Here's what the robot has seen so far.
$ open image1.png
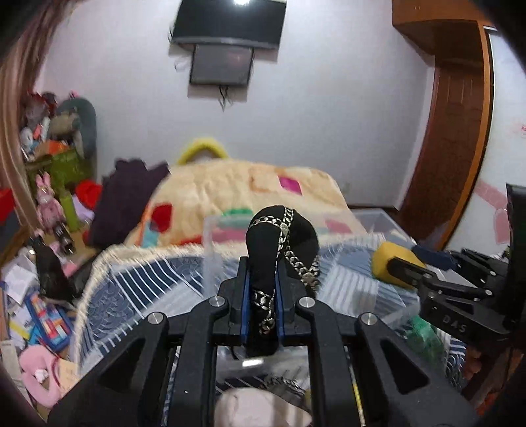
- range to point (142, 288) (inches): 7.9
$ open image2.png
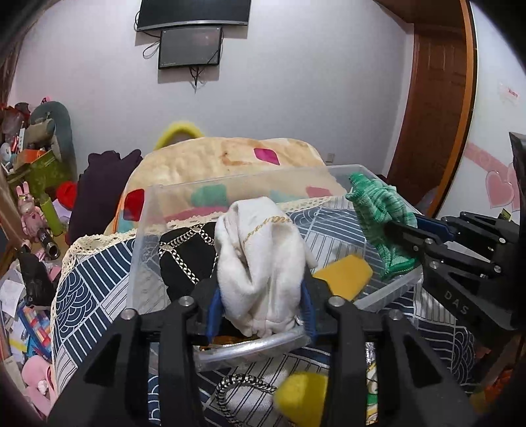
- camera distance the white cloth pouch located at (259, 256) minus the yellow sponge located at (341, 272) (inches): -2.4
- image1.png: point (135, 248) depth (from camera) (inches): 9.9
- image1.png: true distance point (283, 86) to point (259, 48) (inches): 13.4
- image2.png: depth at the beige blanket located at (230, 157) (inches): 24.3
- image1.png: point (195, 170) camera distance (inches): 26.7
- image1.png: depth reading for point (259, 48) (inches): 40.6
